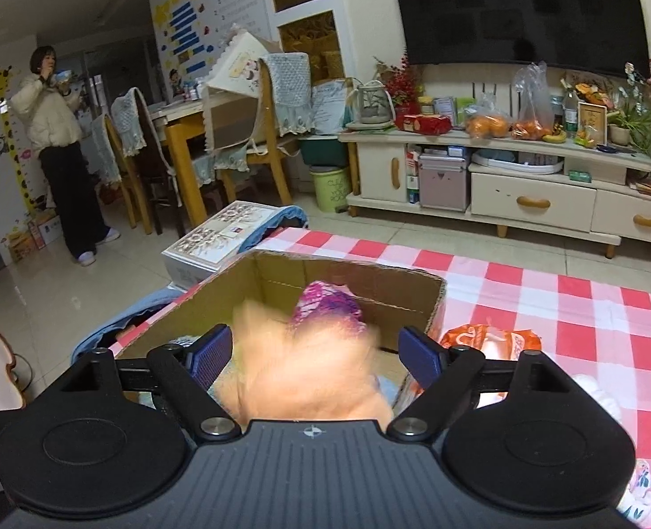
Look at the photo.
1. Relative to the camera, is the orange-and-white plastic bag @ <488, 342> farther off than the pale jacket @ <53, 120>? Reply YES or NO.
NO
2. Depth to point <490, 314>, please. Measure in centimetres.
In camera coordinates, point <490, 314> has a depth of 35.8 centimetres.
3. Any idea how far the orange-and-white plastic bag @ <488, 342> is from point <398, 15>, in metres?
In the real scene, the orange-and-white plastic bag @ <488, 342> and point <398, 15> are separated by 1.640 metres, point to point.
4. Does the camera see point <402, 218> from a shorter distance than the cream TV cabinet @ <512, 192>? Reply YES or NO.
NO
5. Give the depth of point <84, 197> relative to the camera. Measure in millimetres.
The estimated depth of point <84, 197> from the camera is 1807 millimetres.
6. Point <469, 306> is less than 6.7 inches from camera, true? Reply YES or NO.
NO
